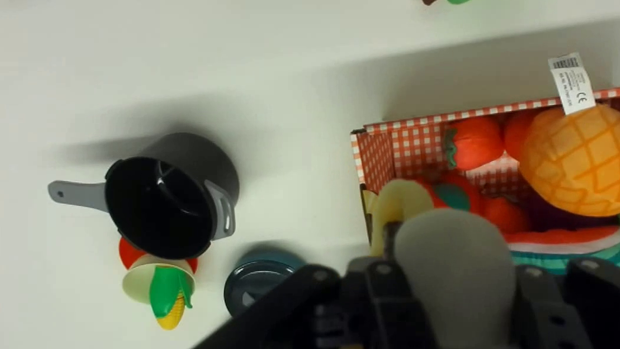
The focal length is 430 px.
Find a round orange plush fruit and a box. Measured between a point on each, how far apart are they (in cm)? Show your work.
Round orange plush fruit: at (590, 166), depth ≈ 31.6 cm
Box: at (398, 144), depth ≈ 45.1 cm
Gap in the image plane ≈ 12.0 cm
Depth gap = 45.1 - 31.6 = 13.5 cm
Straight-line distance = √(gap in the image plane² + depth gap²) = √(12.0² + 13.5²) = 18.1 cm
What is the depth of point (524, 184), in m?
0.455
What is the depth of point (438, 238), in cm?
13.7
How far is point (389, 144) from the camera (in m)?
0.446
